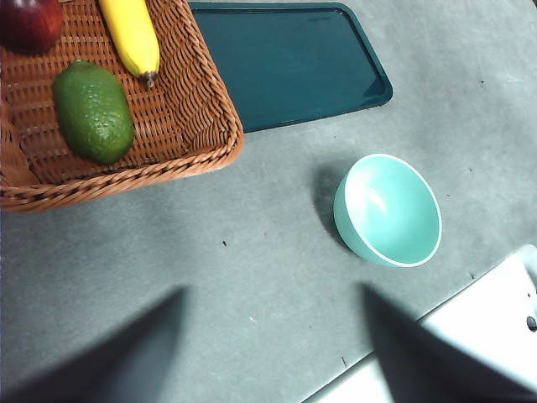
In terms of the image's left and right, which way does the wicker basket seen at (202, 160) go to reach the avocado?
left

For alignment with the gripper, which side of the frame should the banana be shifted toward?
right

Say left or right: where is the gripper relative to the dark tray seen at (289, 63) in the picture?
left

which direction in depth does the dark tray seen at (289, 63) travel to get to the wicker basket seen at (202, 160): farther from the camera or closer to it?
closer

In the image, is the dark tray seen at (289, 63) down or up with respect to the wicker basket seen at (202, 160)?
up

up or down in the image to move the gripper toward the avocado?
up

